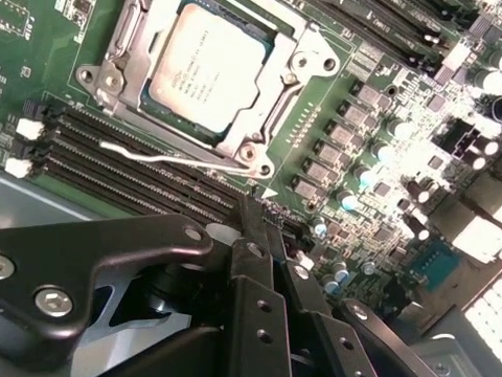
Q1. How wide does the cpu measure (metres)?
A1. about 0.044 m

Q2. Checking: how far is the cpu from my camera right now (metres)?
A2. about 0.178 m

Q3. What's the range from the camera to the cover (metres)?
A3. about 0.176 m

